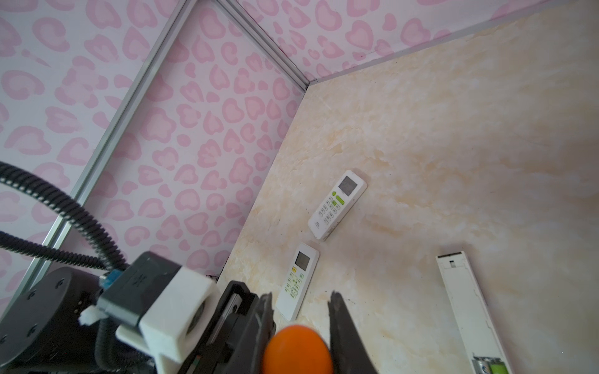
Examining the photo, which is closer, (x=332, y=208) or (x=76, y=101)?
(x=332, y=208)

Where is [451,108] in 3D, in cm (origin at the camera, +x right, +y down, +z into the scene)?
(24.5, -11.7, 33.4)

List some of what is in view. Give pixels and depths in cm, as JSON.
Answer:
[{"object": "larger keypad remote", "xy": [337, 204], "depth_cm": 40.6}, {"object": "smaller keypad remote", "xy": [297, 279], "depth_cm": 40.7}]

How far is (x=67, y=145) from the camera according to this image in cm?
49.2

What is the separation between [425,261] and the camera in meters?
0.279

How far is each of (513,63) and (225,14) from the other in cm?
68.5

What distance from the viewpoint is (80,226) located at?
4.83 inches

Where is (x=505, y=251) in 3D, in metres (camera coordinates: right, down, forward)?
(0.227, 0.066, 0.229)

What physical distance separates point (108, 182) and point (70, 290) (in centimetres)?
53.0

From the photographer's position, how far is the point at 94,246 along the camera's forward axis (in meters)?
0.126

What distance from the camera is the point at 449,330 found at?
23.6 cm

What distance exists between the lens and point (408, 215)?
318mm

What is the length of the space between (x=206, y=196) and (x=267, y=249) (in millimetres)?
290

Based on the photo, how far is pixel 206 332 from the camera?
160 mm

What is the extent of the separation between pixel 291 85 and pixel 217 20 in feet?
0.936

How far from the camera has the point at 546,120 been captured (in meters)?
0.247

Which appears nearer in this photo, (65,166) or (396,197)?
(396,197)

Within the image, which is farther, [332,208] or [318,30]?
[318,30]
